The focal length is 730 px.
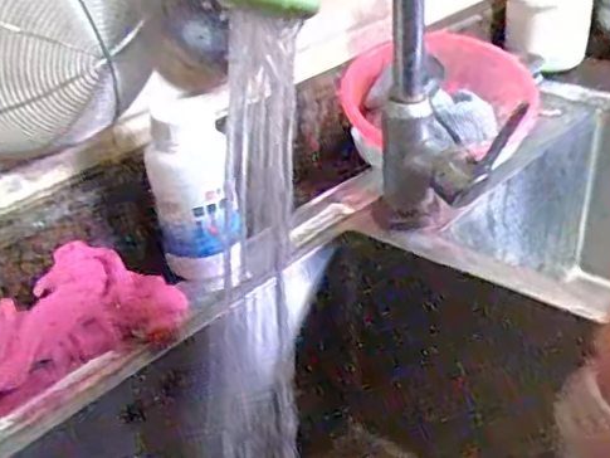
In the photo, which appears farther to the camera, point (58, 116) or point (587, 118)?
point (587, 118)

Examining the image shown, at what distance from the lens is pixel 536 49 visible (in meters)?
0.838

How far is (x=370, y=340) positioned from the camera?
55.9 centimetres

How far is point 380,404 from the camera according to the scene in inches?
22.56

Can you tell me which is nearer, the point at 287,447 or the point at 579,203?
the point at 287,447

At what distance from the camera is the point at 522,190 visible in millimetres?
684

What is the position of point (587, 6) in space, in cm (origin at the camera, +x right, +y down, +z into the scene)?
(32.8, -25.7, 84.2)

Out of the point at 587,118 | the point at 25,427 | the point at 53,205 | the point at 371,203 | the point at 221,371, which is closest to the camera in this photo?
the point at 25,427

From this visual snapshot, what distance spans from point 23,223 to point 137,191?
0.087 m

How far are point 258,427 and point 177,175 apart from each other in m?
0.208

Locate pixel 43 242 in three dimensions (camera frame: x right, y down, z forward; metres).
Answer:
(-0.175, 0.009, 0.485)

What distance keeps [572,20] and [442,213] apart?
396 mm

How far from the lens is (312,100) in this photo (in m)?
0.655

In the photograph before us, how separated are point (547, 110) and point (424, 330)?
0.322 metres

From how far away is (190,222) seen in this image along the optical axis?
0.511m

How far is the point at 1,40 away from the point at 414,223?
0.337m

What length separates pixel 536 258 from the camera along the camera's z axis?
2.552 feet

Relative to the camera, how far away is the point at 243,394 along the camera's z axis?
0.556 meters

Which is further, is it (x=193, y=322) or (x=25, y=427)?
(x=193, y=322)

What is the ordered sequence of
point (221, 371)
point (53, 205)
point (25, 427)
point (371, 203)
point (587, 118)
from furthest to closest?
point (587, 118) > point (371, 203) > point (221, 371) > point (53, 205) > point (25, 427)

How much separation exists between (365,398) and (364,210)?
15.5cm

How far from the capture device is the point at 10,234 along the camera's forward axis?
0.473 m

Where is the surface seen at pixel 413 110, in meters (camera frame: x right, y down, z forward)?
(0.080, -0.088, 0.540)
